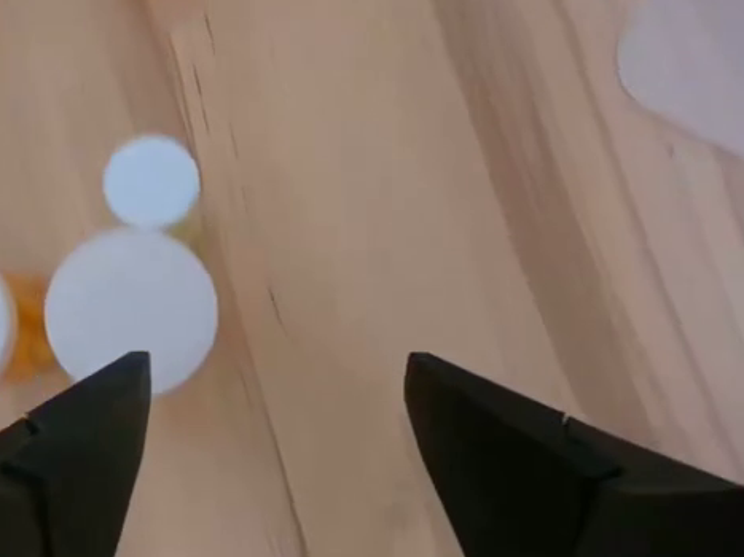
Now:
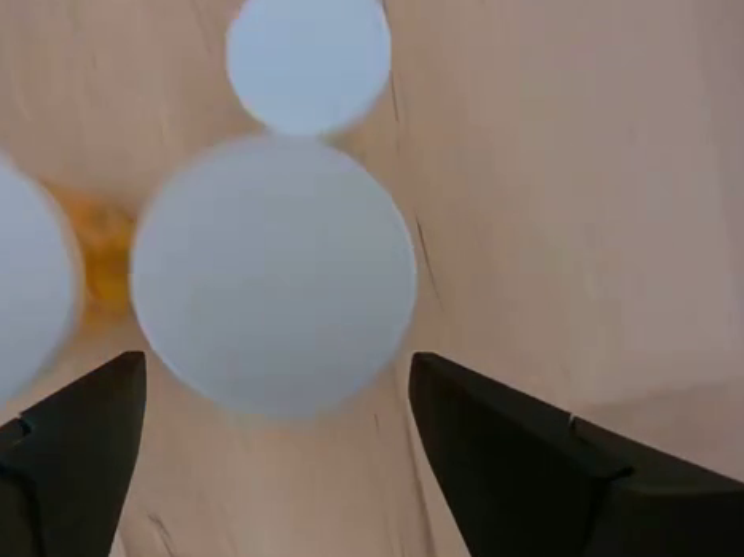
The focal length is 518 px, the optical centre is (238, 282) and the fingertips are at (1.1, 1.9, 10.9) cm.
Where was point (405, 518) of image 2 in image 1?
[276, 514]
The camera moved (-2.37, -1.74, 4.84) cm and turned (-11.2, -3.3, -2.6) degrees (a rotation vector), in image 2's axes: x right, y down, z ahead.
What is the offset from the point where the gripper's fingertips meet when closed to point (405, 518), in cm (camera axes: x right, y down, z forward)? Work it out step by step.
Match in image 1: (276, 514)
Lens distortion: small
Corrected for the turn = (276, 514) rotated by (11.2, 3.3, 2.6) degrees = (295, 404)
Parallax in y = 404 − 518 = -114 px
Pixels from centre = 404 − 282 = 122 px
Depth = (focal length × move down − pixels from centre × move ahead) / parallax = (518 × (-1.74) − 122 × 4.84) / (-114) = (-901.32 − 590.48) / (-114) = -1491.8 / (-114) = 13.1 cm
Right of the camera = (x − centre x) × depth / focal length = (405 − 238) × 13.1 / 518 = 4.2 cm
Down from the camera = (y − centre y) × depth / focal length = (518 − 282) × 13.1 / 518 = 6.0 cm
Offset = (right, down, depth) − fingertips = (4.2, 6.0, 13.1) − (1.1, 1.9, 10.9) = (3.1, 4.1, 2.2) cm
Between the fingers? no
